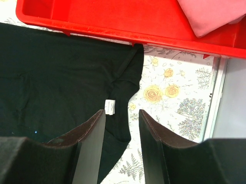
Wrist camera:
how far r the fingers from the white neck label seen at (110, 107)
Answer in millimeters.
Estimated at 171 mm.
